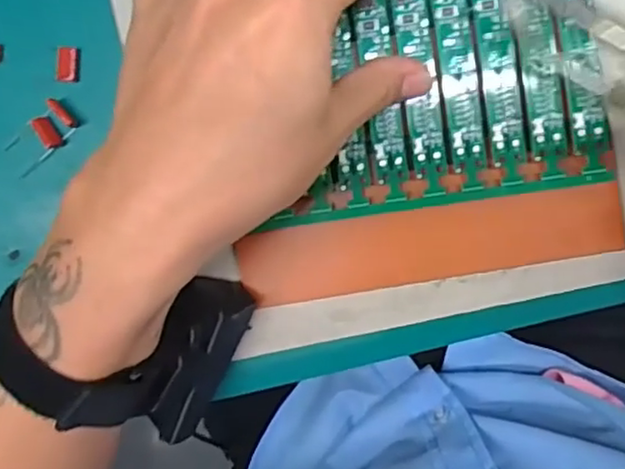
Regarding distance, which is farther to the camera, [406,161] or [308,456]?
[308,456]

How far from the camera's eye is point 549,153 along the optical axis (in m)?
0.279

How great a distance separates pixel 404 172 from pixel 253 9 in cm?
10.7

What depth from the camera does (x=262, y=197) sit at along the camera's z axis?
0.714ft

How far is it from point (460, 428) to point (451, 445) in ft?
0.048

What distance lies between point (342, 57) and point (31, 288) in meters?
0.155

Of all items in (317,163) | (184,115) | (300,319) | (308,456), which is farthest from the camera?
(308,456)

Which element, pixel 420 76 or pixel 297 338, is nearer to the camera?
pixel 420 76

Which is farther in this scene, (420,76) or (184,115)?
(420,76)

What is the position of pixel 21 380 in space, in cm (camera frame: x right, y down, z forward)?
(-10.4, 5.2, 23.4)

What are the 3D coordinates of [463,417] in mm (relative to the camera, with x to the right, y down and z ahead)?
(97, 117, 422)

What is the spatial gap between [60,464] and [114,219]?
0.124 meters

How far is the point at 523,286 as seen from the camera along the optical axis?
11.50 inches

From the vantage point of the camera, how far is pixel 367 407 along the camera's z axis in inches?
19.24

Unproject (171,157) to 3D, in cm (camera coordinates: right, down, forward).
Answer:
(-4.5, -2.5, 20.4)

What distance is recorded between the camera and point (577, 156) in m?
0.277

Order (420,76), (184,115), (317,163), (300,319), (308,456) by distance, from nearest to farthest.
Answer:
(184,115) < (317,163) < (420,76) < (300,319) < (308,456)

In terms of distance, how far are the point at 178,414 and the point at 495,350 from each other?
0.263m

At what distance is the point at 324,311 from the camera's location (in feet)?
0.980

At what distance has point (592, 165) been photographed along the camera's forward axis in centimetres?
27.5

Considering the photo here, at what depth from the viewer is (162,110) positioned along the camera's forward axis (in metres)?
0.209

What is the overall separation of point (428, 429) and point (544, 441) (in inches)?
2.92

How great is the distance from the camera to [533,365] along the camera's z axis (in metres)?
0.465
